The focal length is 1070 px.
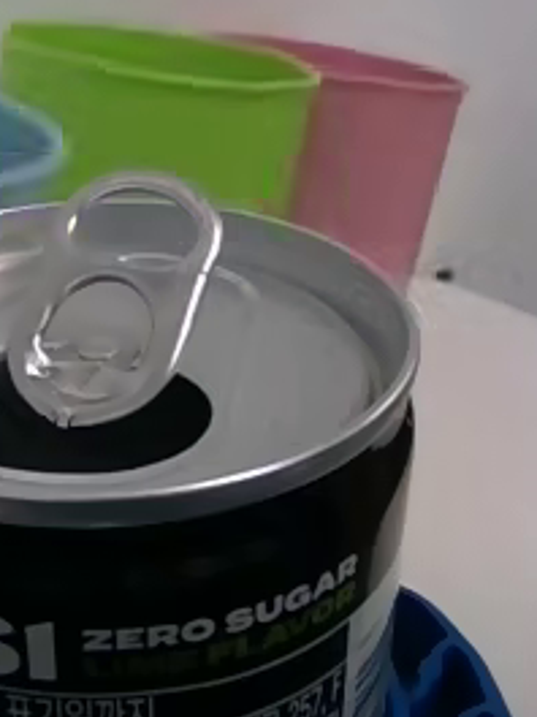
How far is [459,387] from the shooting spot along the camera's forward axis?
0.796 metres

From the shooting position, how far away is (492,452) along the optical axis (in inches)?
27.79

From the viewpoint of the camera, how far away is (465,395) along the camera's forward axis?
0.787 meters

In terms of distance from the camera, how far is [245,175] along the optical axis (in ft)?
1.647

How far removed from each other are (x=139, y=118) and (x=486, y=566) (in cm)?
29.2

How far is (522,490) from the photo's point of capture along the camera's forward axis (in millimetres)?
667

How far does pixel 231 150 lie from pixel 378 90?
139 mm

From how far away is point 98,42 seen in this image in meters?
0.582

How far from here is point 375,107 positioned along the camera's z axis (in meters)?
0.595

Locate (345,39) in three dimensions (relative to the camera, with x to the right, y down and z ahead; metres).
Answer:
(0.059, -0.242, 0.802)

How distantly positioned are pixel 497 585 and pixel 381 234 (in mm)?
202

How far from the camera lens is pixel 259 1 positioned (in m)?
0.716

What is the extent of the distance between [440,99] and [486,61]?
387 millimetres

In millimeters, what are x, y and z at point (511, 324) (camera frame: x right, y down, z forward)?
(205, -32, 949)

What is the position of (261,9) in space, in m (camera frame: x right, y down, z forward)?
(-0.004, -0.241, 0.720)

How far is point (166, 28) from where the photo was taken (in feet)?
2.170
